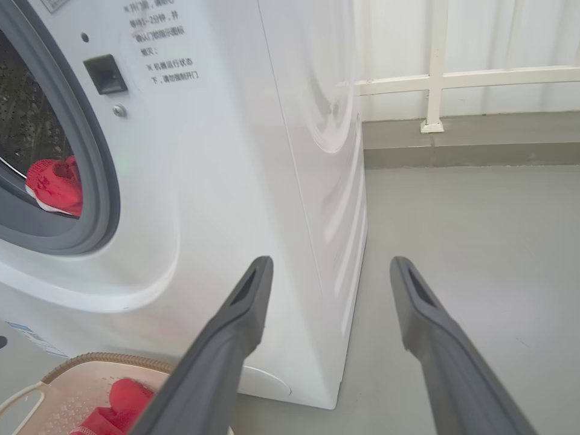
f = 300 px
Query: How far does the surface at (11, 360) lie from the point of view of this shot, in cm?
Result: About 66.6 cm.
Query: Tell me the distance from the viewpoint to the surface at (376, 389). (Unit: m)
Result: 0.433 m or so.
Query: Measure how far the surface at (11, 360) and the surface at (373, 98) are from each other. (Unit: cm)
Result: Straight line: 128.3 cm.
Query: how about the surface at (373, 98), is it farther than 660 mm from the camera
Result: yes
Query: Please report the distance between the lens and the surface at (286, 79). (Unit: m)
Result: The camera is 0.224 m from the surface at (286, 79).
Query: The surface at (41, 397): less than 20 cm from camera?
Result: no
